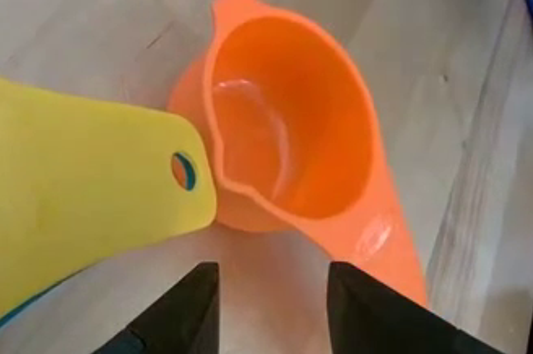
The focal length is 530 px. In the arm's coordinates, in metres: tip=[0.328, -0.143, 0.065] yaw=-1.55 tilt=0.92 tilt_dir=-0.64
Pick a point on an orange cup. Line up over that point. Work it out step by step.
Orange cup: at (291, 129)
Where the gripper would land: (119, 309)
Error right in the image ≈ 0.059 m
Error up in the image ≈ 0.071 m
Image right, in the arm's axes = (cos(yaw), sin(yaw)) = (cos(-1.55), sin(-1.55)) = (0.021, -1.000)
Image up, in the arm's axes = (-sin(yaw), cos(yaw)) = (1.000, 0.021)
Move = error right × image right + error up × image up = 0.059 × (0.021, -1.000) + 0.071 × (1.000, 0.021) = (0.072, -0.058) m
Target = tip + move = (0.328, -0.143) + (0.072, -0.058) = (0.400, -0.201) m
Distance to move = √(0.072² + (-0.058)²) = 0.092 m
Lined up before moving (within 0.02 m)? 0.092 ≥ 0.02, so no
